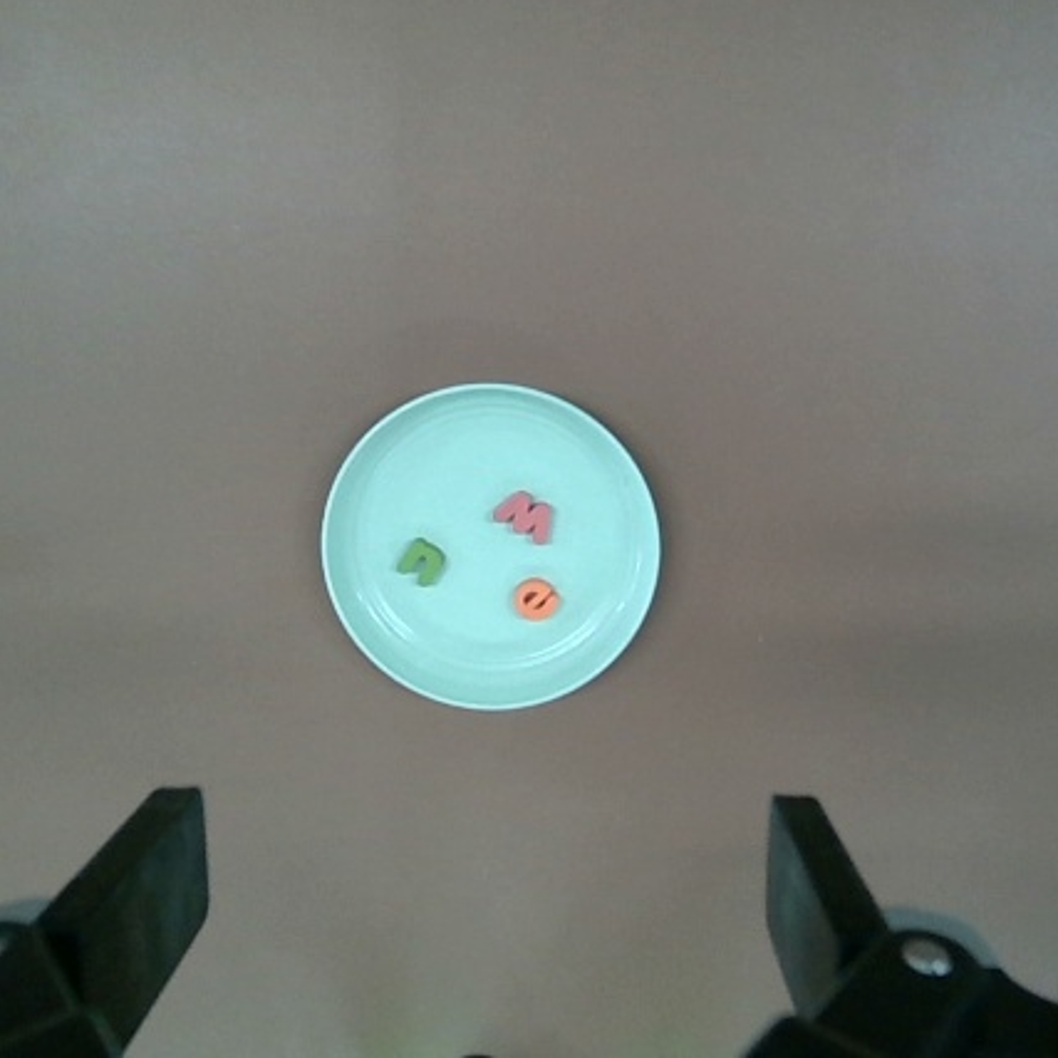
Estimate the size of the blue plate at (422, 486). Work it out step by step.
Actual size ~ 19.9 cm
Opposite edges: (323, 547), (660, 547)
Apparent size = 660 - 323 = 337 px
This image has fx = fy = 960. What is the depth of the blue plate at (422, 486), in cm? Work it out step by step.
Depth = focal length * actual size / apparent size = 960 * 19.9 / 337 = 56.7 cm
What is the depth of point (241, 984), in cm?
64.5
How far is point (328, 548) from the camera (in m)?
0.567
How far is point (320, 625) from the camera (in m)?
0.599
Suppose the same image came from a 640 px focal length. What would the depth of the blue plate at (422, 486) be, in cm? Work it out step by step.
Depth = focal length * actual size / apparent size = 640 * 19.9 / 337 = 37.8 cm
